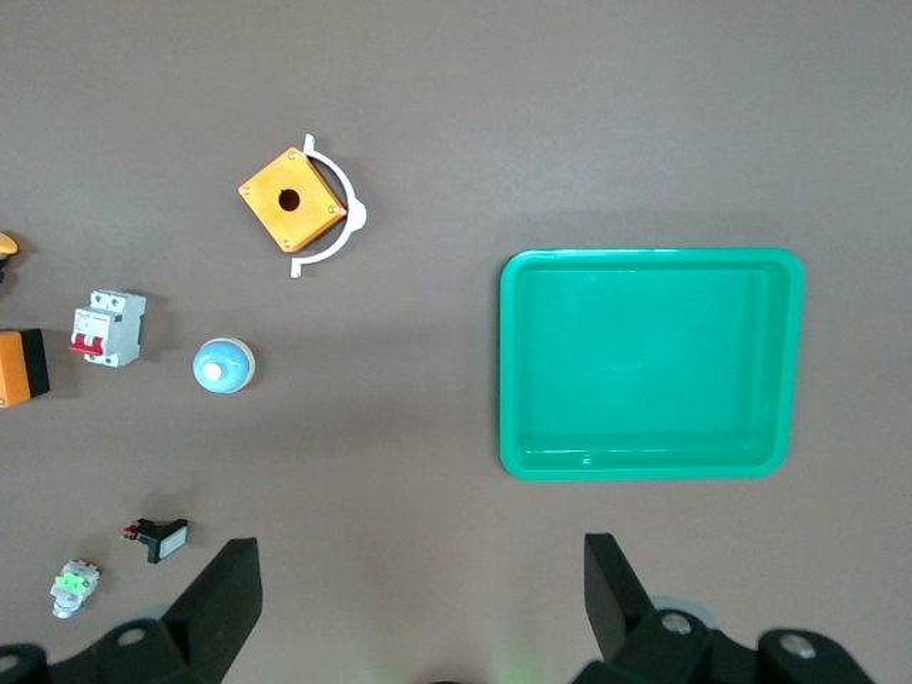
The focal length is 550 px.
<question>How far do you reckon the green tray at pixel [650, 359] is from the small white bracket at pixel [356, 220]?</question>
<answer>Approximately 36.6 centimetres.</answer>
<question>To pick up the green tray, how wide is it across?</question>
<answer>Around 32.8 centimetres across.</answer>
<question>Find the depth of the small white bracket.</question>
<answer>Its depth is about 59.6 centimetres.</answer>
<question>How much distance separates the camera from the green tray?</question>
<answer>The green tray sits about 63.5 centimetres away.</answer>
